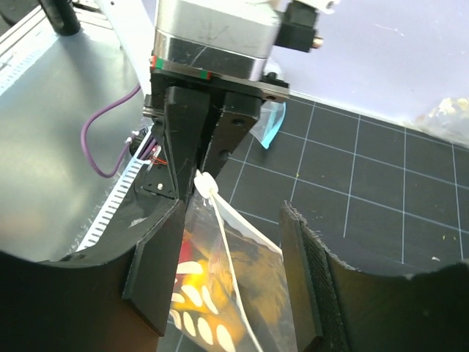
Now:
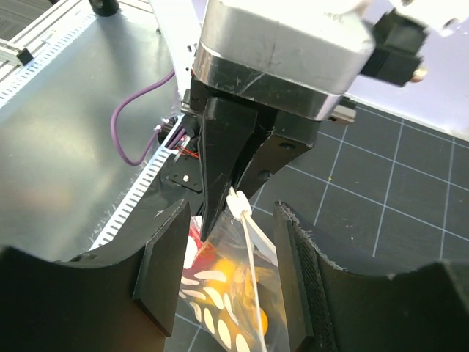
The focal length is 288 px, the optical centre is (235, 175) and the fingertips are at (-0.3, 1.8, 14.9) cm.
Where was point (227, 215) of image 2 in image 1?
[197, 199]
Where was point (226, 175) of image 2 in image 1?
[191, 159]
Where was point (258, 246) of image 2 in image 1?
[230, 222]
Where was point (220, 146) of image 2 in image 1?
[183, 131]
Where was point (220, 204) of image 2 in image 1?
[189, 189]
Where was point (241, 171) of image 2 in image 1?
[203, 153]
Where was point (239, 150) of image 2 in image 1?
[199, 133]
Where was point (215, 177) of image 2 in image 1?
[181, 163]
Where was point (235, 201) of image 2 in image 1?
[201, 181]
